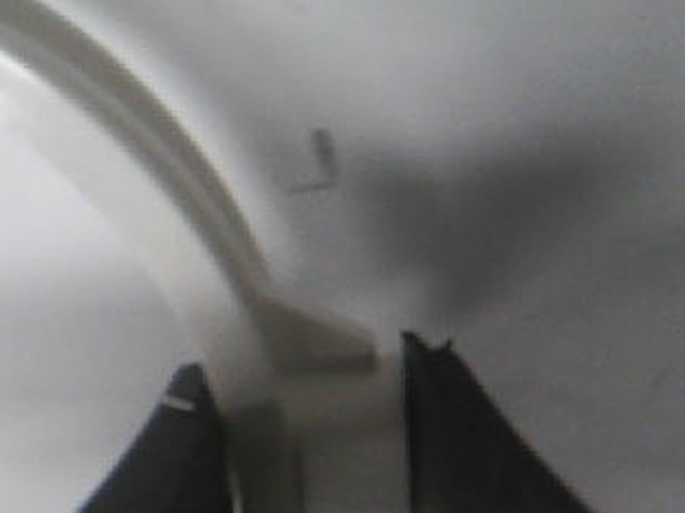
depth at the point at (428, 60): 0.124 m.
line length the point at (102, 443) to the point at (463, 9): 0.074 m.
the point at (463, 9) distance from lens: 0.122 m.
